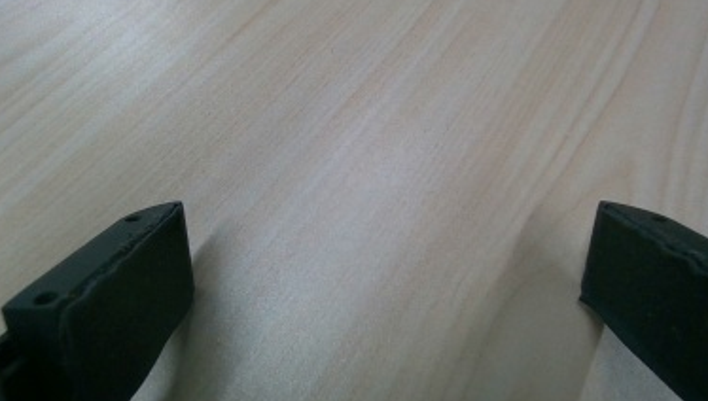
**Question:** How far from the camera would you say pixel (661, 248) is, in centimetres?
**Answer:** ~6.5 centimeters

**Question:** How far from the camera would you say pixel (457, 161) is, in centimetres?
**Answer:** ~11.7 centimeters

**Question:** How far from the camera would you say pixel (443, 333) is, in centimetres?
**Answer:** ~9.7 centimeters

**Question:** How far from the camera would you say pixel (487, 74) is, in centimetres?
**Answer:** ~13.1 centimeters

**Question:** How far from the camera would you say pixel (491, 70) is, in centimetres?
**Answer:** ~13.2 centimeters

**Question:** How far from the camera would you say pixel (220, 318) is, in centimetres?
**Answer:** ~9.7 centimeters

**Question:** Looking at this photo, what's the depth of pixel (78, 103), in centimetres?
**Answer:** ~12.3 centimeters

